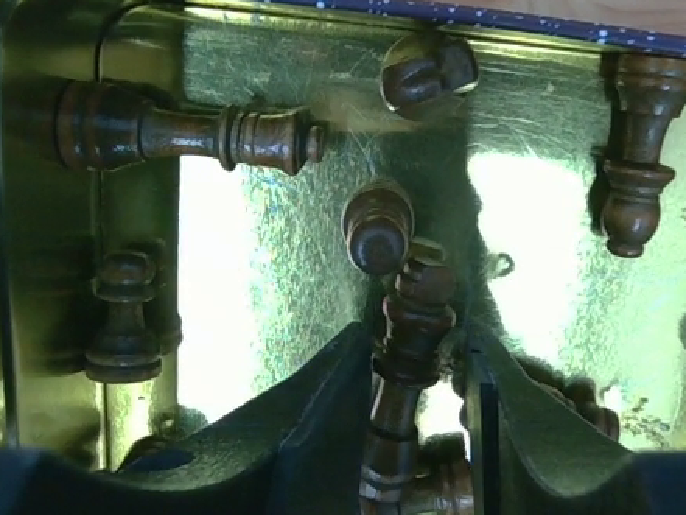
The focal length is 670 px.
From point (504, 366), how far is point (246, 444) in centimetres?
4.7

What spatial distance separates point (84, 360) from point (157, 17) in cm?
7.3

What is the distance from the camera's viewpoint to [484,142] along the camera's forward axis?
0.15 meters

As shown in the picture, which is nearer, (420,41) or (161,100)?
(420,41)

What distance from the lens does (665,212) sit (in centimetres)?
15.0

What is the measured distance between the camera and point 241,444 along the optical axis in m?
0.08

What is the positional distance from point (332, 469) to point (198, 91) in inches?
3.44

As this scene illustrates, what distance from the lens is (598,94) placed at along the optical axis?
143 millimetres

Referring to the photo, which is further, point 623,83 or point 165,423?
point 165,423

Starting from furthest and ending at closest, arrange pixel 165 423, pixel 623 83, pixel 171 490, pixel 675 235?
pixel 165 423 > pixel 675 235 > pixel 623 83 > pixel 171 490

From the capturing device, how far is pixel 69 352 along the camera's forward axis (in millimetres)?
141

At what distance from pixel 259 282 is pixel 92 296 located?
3.5cm

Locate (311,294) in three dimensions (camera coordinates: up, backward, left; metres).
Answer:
(-0.009, -0.162, 0.007)

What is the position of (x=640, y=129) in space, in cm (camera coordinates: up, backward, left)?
(2.6, -13.0, -6.1)

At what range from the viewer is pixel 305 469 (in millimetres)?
82

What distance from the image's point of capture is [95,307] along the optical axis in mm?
152

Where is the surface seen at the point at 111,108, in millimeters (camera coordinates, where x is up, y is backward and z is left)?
(28, -133, 43)

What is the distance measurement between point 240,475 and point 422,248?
0.09m

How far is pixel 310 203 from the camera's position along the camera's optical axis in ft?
0.51

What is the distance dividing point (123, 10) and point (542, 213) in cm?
10.0

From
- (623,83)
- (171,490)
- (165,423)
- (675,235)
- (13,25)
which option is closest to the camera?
(171,490)

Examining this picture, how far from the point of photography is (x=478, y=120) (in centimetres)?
14.7

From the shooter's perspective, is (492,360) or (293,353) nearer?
(492,360)
